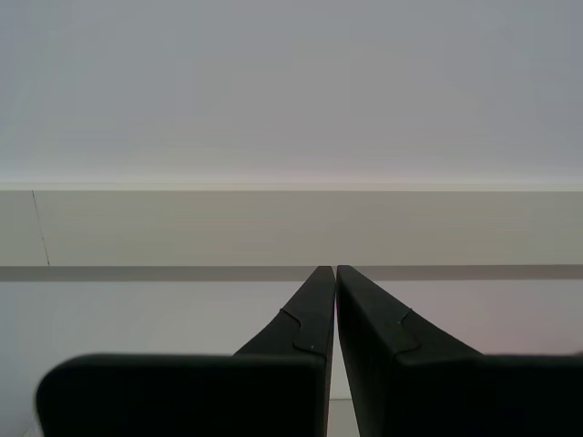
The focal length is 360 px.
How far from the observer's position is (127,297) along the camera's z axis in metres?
0.57

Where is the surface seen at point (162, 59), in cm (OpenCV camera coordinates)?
(-18.1, -20.9, 46.2)

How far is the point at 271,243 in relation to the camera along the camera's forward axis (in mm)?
523

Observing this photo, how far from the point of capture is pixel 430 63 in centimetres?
46.9

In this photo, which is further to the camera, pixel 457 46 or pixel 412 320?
pixel 457 46

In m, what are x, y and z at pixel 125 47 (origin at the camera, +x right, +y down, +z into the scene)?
(-0.227, -0.223, 0.456)

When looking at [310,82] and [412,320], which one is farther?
[310,82]

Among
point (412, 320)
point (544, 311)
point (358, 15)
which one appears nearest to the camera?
point (412, 320)

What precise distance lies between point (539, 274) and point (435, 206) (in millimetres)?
251

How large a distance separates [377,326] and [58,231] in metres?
0.58

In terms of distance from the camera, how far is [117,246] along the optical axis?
0.52 m

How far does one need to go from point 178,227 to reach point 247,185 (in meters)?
0.12

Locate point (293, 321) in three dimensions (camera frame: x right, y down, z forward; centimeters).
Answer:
(-0.1, 2.0, 6.9)

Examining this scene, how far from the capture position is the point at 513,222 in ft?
1.70

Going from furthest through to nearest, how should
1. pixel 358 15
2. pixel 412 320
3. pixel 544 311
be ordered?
pixel 544 311
pixel 358 15
pixel 412 320

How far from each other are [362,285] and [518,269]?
0.61 m

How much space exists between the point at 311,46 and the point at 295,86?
54 mm

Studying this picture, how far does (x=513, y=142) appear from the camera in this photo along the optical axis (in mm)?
503

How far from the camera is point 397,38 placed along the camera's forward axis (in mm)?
459

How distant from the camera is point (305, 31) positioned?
0.45 metres

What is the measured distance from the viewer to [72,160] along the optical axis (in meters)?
0.50

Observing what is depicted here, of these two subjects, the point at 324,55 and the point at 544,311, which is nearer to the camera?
the point at 324,55

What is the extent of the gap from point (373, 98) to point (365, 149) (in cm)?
6.9
